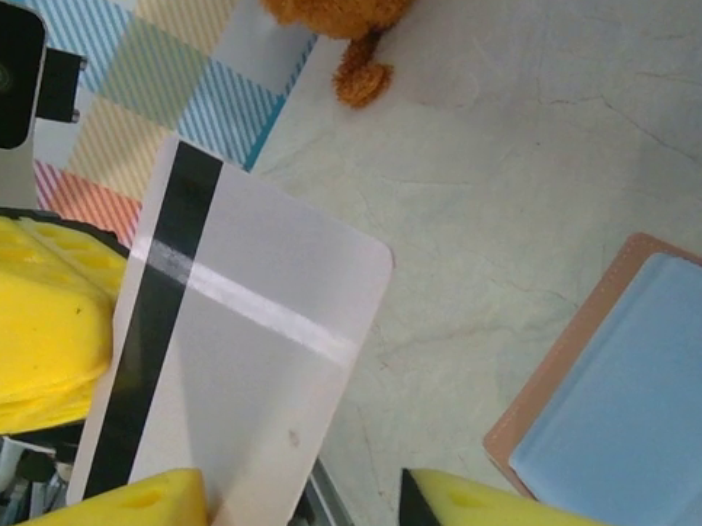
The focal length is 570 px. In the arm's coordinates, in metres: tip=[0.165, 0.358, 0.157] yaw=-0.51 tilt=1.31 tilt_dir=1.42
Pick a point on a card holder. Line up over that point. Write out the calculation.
Card holder: pixel (650, 397)
Spot straight below the gripper: (303, 497)
Error right in the picture ≈ 0.008 m
Error up in the picture ≈ 0.053 m
Picture right, in the arm's axes = (cos(yaw), sin(yaw)) = (cos(-0.51), sin(-0.51)) = (0.873, -0.488)
Picture up, in the arm's axes = (-sin(yaw), cos(yaw)) = (0.488, 0.873)
Move = error right × picture right + error up × picture up = 0.008 × (0.873, -0.488) + 0.053 × (0.488, 0.873) = (0.033, 0.042) m
Goal = tip + move = (0.165, 0.358) + (0.033, 0.042) = (0.198, 0.400) m
Length of the move = √(0.033² + 0.042²) = 0.053 m
Already lined up (within 0.02 m)? 0.053 ≥ 0.02, so no
